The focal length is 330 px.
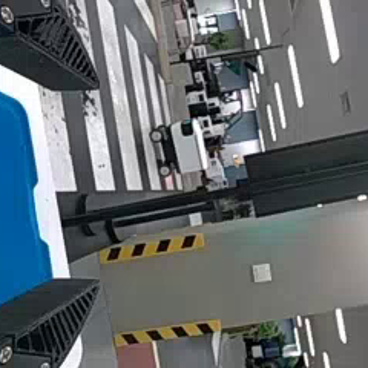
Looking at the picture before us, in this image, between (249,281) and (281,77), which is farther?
(281,77)

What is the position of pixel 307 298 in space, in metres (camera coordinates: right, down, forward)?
(0.887, 0.822, 2.305)

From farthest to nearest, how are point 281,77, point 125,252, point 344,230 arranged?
point 281,77, point 125,252, point 344,230

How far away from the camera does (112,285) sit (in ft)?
8.295

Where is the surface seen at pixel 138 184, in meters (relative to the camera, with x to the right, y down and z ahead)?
(-0.506, 0.008, 3.916)

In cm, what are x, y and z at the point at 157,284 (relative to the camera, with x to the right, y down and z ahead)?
(-18.9, 73.6, 247.7)

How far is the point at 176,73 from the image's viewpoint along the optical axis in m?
7.320

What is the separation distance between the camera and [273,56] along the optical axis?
7.624 meters

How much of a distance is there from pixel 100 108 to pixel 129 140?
2.453 feet

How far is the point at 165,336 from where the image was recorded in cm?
246.6

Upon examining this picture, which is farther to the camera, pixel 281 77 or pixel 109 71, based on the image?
pixel 281 77

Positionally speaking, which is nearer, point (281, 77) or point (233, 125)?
point (281, 77)

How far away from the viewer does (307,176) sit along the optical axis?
161.4 cm

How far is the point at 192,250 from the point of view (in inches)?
96.08

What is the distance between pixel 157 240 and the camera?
8.491 feet

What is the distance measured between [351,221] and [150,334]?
1.676 meters

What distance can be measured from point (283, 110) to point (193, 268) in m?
6.506

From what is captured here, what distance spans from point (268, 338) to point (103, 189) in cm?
686.5

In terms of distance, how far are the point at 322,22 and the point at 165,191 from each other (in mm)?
3429

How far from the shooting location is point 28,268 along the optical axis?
480mm

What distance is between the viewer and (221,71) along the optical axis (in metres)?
8.576

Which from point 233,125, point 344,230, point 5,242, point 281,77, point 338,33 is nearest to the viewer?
point 5,242

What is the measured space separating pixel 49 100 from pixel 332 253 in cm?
219.7
